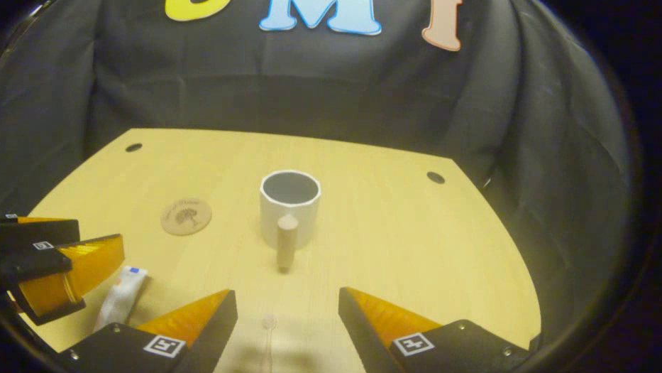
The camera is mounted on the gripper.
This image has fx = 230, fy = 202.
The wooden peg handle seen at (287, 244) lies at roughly nine inches from the camera.
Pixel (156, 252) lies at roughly nine inches from the camera.
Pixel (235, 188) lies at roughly sixteen inches from the camera.
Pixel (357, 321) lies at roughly four inches from the camera.
